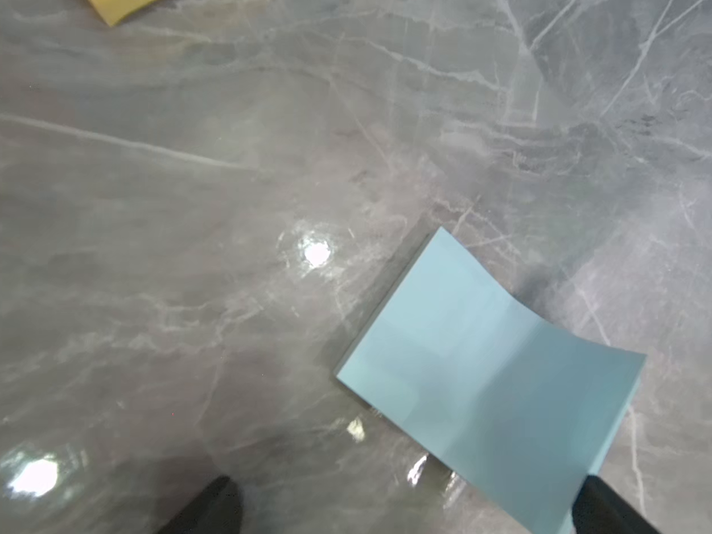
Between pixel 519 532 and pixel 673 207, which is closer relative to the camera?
pixel 519 532

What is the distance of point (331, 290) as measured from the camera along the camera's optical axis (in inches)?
4.52

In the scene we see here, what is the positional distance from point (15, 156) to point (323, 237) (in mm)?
73

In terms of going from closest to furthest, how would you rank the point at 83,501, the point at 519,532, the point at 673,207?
the point at 83,501 → the point at 519,532 → the point at 673,207

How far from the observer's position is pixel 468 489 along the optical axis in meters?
0.12

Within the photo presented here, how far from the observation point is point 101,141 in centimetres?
10.8

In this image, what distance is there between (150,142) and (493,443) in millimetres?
121

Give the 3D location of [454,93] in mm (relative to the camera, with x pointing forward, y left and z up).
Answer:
(132, -35, 57)

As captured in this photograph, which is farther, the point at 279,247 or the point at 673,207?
the point at 673,207

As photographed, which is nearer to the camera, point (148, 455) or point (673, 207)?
point (148, 455)

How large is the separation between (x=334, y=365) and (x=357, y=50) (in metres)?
0.09

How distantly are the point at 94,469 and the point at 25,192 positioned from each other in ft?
0.21

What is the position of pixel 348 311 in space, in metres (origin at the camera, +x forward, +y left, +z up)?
(0.115, 0.002, -0.013)

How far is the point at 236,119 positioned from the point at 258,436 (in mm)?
82

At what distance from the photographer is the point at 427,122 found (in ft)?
0.42

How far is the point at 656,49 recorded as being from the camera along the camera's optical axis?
6.22 inches

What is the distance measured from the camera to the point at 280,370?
0.357 feet

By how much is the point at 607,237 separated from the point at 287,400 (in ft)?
0.43

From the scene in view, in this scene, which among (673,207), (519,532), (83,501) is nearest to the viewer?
(83,501)

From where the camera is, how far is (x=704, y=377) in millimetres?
142

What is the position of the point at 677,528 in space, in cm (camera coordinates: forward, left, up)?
(13.0, -12.6, -9.6)

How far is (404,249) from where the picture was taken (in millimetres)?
121

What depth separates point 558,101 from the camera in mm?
142
